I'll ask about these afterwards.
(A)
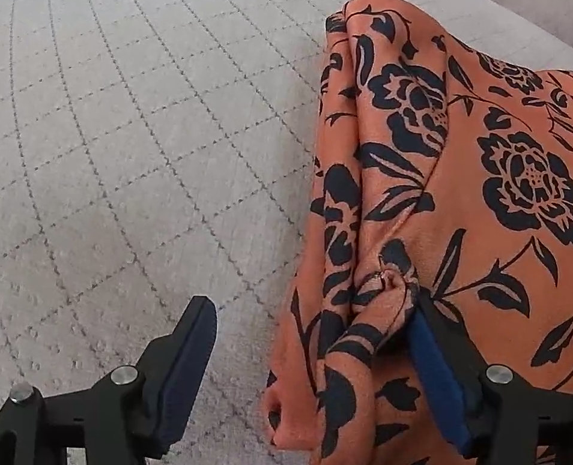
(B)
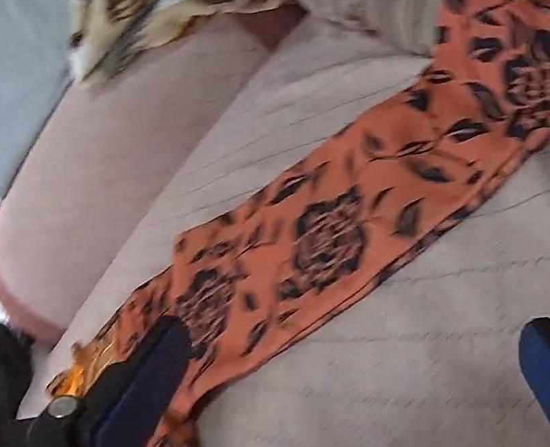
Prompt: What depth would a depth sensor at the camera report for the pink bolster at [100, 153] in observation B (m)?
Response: 0.643 m.

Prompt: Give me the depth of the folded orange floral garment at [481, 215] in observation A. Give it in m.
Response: Around 0.133 m.

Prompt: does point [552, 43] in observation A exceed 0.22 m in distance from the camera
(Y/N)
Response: Y

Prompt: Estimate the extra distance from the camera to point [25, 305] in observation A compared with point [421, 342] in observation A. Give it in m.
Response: Estimated 0.032 m.

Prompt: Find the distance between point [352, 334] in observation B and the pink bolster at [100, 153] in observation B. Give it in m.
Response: They're about 0.567 m apart.

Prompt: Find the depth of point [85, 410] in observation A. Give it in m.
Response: About 0.067 m from the camera.

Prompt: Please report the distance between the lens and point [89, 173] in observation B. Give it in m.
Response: Approximately 0.653 m.

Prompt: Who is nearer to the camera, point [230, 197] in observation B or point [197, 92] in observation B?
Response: Going with point [230, 197] in observation B.

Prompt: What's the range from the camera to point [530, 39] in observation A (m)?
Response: About 0.389 m.

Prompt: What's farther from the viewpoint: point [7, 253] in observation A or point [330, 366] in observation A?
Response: point [7, 253] in observation A

